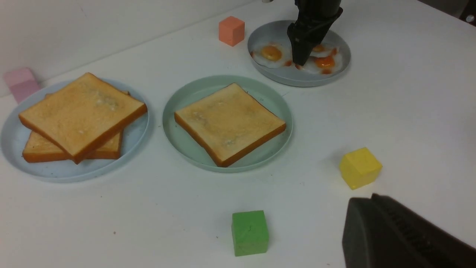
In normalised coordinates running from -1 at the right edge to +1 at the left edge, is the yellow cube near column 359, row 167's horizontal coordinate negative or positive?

Negative.

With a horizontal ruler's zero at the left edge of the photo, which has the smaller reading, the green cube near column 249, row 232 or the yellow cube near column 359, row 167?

The green cube.

